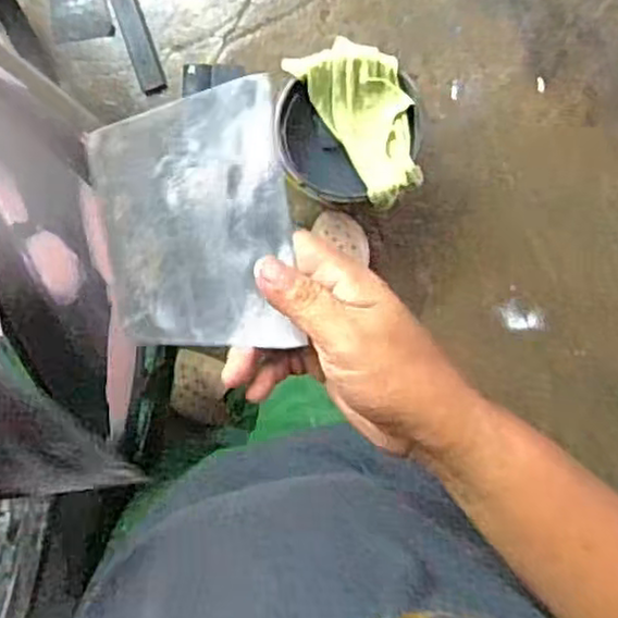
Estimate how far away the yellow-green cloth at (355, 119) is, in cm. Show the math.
Endpoints: (330, 46), (420, 185)
Actual span ≈ 25.7 cm
Span in the image = √((420 - 330)² + (185 - 46)²) = 166 px
Focal length ≈ 770 px
Depth = focal length · actual span / span in the image = 770 · 25.7 / 166 = 119.2 cm
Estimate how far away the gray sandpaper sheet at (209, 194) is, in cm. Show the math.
Endpoints: (245, 75), (245, 349)
Actual span ≈ 14.4 cm
Span in the image = 349 - 75 = 274 px
Depth = focal length · actual span / span in the image = 770 · 14.4 / 274 = 40.5 cm
